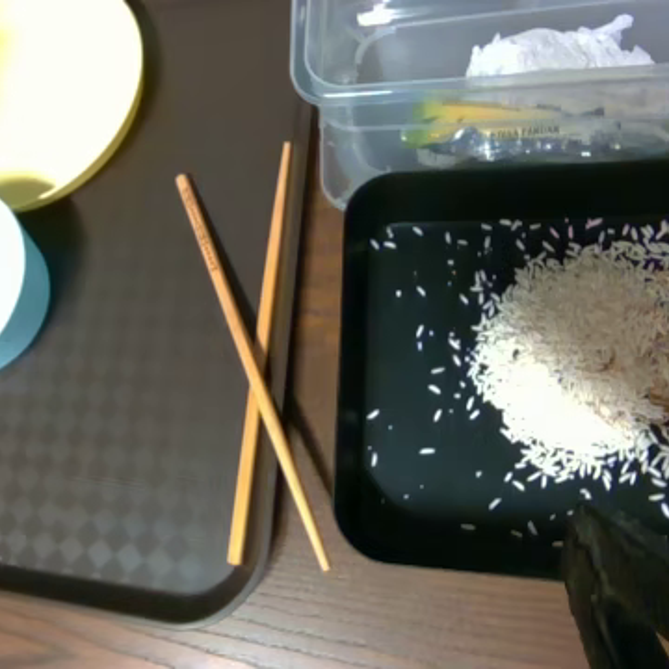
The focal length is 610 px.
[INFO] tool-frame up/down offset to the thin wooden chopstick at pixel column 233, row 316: down by 60 millimeters
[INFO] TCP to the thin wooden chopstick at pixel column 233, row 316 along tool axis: 236 millimeters
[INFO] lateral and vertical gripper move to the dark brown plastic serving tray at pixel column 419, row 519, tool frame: right by 78 millimeters / down by 135 millimeters
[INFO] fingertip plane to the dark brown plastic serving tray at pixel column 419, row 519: 159 millimeters
